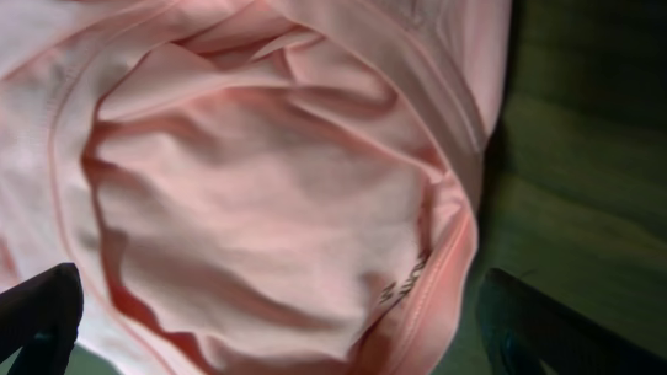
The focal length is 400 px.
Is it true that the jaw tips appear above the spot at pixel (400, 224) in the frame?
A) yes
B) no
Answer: B
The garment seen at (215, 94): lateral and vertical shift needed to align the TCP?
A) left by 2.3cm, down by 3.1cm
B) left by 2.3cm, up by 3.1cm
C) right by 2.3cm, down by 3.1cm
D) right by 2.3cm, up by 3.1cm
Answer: B
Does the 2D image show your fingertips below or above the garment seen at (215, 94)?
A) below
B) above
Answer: A
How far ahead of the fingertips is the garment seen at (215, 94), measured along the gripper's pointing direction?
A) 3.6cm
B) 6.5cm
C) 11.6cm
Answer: B
